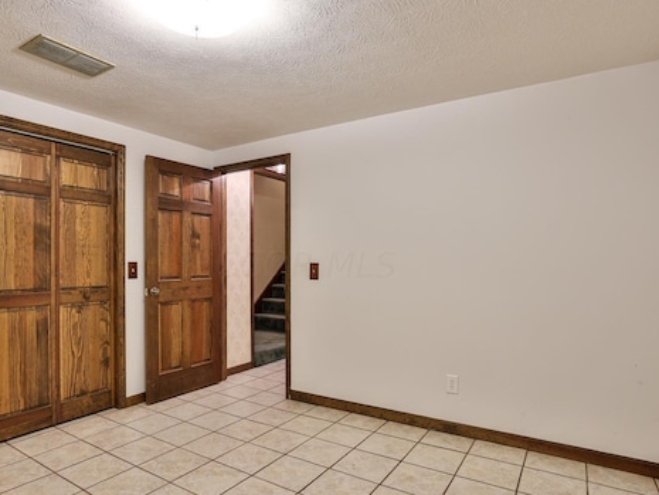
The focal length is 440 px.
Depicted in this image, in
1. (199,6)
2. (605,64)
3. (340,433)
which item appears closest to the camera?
(199,6)

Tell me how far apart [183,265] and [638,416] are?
3542 millimetres

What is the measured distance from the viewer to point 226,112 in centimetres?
334

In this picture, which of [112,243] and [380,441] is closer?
[380,441]

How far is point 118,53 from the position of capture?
2371 millimetres

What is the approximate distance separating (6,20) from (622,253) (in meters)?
3.48

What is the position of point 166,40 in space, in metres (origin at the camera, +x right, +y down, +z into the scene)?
(-0.84, -1.06, 2.24)

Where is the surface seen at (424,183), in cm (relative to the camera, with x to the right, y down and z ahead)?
(70, -47, 332)

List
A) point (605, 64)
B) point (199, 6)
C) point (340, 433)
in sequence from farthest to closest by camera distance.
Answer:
1. point (340, 433)
2. point (605, 64)
3. point (199, 6)

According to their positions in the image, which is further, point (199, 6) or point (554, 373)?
point (554, 373)

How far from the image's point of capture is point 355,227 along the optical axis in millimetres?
3636

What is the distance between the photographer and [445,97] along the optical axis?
3148 millimetres

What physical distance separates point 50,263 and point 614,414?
3879 mm

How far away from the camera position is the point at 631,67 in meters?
2.68

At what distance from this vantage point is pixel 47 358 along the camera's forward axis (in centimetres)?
309

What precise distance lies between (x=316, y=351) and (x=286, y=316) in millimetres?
418

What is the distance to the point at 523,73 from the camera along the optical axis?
9.05ft

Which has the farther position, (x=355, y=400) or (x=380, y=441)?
(x=355, y=400)

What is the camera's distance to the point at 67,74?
8.58 ft

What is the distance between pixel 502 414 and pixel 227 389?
248cm

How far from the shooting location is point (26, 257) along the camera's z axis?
117 inches

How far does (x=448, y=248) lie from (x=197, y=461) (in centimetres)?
220

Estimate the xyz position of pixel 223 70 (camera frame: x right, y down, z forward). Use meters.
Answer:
(-0.64, -1.05, 2.61)
